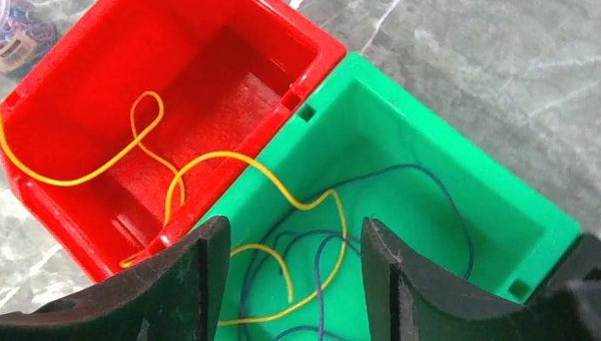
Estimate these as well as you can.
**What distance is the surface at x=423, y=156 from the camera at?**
Around 0.214 meters.

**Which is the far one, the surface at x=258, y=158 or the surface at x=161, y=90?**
The surface at x=161, y=90.

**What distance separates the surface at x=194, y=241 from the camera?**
Around 0.115 meters.

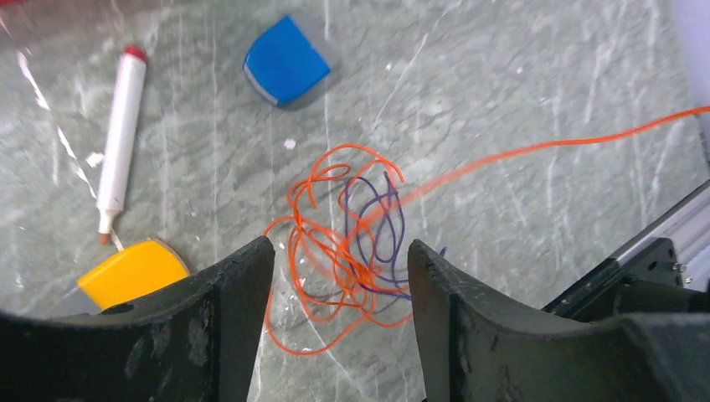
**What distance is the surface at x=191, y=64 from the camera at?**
Around 0.221 meters.

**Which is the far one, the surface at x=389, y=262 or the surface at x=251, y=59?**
The surface at x=389, y=262.

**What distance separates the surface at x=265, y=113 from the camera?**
Around 0.239 meters.

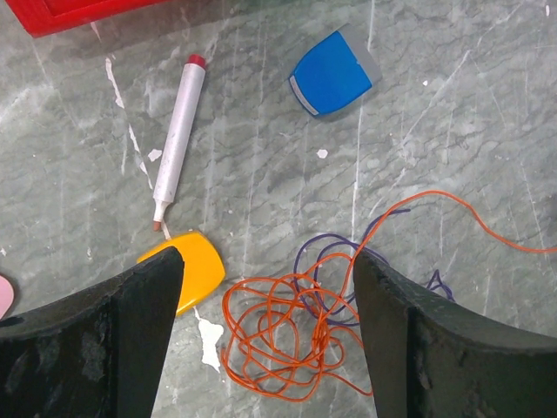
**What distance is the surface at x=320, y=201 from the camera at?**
Around 0.268 meters.

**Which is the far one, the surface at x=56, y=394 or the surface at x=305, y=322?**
The surface at x=305, y=322.

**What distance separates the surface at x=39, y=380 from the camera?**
Around 0.062 meters.

